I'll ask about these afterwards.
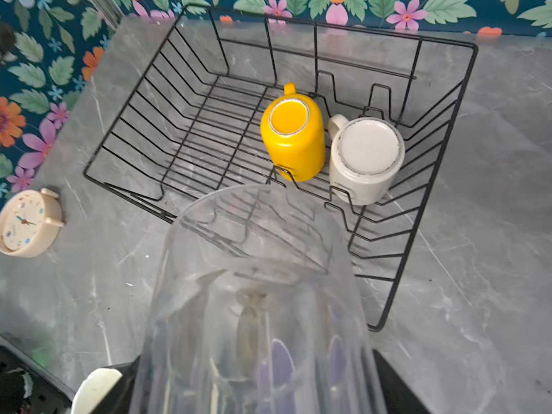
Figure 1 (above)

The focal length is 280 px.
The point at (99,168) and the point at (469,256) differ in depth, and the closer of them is the point at (469,256).
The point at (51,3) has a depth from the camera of 60.8 cm.
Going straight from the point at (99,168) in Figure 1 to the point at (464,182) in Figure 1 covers 64.8 cm.
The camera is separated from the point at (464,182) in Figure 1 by 41.1 cm.
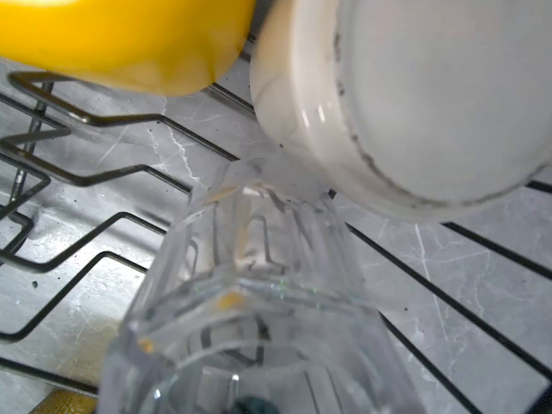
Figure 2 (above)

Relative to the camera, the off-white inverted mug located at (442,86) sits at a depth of 6.2 cm.
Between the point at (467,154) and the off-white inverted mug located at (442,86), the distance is 1.6 cm.
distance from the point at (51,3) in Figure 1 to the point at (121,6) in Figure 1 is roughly 16.1 cm
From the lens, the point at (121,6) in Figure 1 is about 70.8 cm away.
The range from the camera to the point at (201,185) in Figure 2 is 16.8 cm.
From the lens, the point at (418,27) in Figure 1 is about 52.0 cm away.
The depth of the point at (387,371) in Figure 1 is 8.5 cm.
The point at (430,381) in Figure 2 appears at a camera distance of 24.4 cm.
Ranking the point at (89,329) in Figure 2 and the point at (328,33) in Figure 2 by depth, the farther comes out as the point at (89,329) in Figure 2.
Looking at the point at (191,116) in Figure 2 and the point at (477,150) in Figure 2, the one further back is the point at (191,116) in Figure 2.
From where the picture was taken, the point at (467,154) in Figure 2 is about 6.8 cm away.
